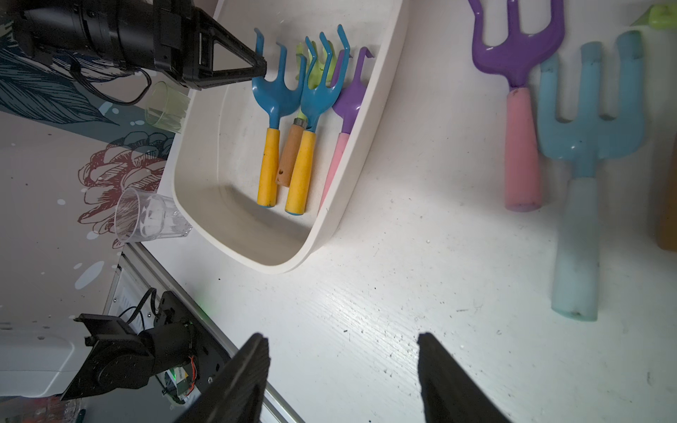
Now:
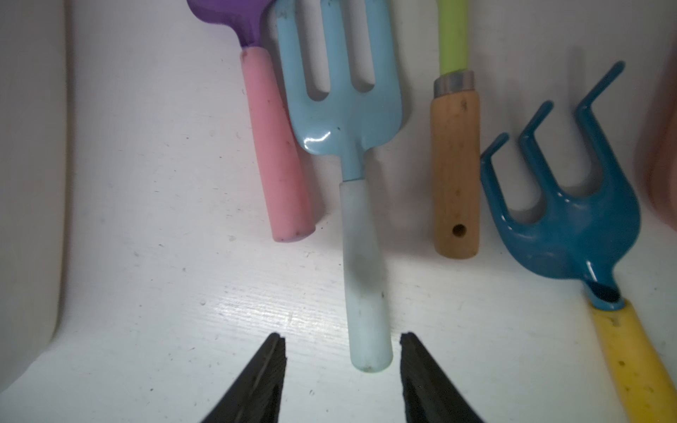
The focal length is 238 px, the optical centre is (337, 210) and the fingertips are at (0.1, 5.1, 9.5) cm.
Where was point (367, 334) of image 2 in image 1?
[580, 288]
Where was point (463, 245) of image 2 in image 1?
out of view
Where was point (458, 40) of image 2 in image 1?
out of view
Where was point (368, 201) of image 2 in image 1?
[596, 194]
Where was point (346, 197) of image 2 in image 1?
[574, 188]
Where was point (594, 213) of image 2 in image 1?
out of view
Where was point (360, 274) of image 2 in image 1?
[577, 245]
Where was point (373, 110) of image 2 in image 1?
[613, 133]
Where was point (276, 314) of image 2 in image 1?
[483, 264]
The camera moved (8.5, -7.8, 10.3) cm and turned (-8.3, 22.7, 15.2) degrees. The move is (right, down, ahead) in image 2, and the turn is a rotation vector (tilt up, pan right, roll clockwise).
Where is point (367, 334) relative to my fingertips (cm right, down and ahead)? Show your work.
Same point in image 1: (580, 288)
Lens distortion: small
Corrected for the turn = (580, 288) rotated by (8.3, -22.7, -15.2) degrees = (440, 199)
Shift in y = 199 - 334 = -135 px
Pixels from centre = 199 - 210 = -11 px
Depth = (focal length * move down - pixels from centre * move ahead) / shift = (238 * (-7.8) - (-11) * 10.3) / (-135) = (-1856.4 - (-113.3)) / (-135) = -1743.1 / (-135) = 12.9 cm
Right of the camera ≈ 1.7 cm
Down from the camera ≈ 6.4 cm
From the fingertips = (right, down, depth) - fingertips = (1.7, 6.4, 12.9) - (0.1, 5.1, 9.5) = (1.6, 1.3, 3.4) cm
Would closing now pinch that exact spot? no
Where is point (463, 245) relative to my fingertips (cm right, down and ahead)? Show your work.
Same point in image 1: out of view, so can't triangulate
Depth ≈ 12.5 cm
Right of the camera = (x - centre x) * depth / focal length = (463 - 337) * 12.5 / 238 = 6.6 cm
Down from the camera = (y - centre y) * depth / focal length = (245 - 210) * 12.5 / 238 = 1.8 cm
From the fingertips = (right, down, depth) - fingertips = (6.6, 1.8, 12.5) - (0.1, 5.1, 9.5) = (6.5, -3.3, 3.0) cm
Would closing now pinch that exact spot? no
